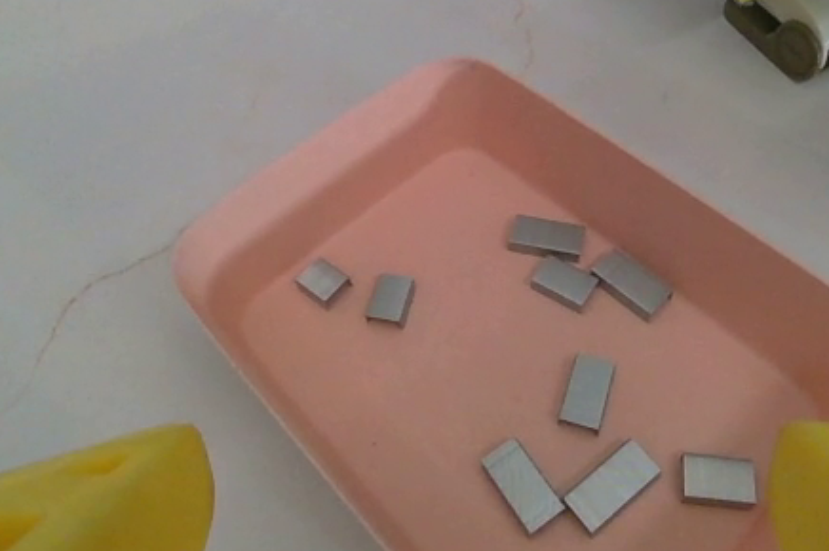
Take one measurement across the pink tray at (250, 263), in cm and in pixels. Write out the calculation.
Real size ≈ 13.6 cm
Opposite edges: (378, 537), (645, 165)
Size in pixels = sqrt((645 - 378)^2 + (537 - 165)^2) = 458 px
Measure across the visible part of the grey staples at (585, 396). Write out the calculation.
Real size ≈ 2.3 cm
Opposite edges: (577, 427), (597, 357)
Size in pixels = sqrt((597 - 577)^2 + (427 - 357)^2) = 73 px
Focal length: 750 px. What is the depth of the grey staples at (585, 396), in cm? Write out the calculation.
Distance from the camera = focal length * real size / size in pixels = 750 * 2.3 / 73 = 23.6 cm
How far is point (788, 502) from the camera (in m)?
0.088
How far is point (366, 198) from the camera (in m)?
0.282
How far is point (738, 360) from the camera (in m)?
0.238
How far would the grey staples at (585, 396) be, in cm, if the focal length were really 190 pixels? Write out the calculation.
Distance from the camera = focal length * real size / size in pixels = 190 * 2.3 / 73 = 6.0 cm
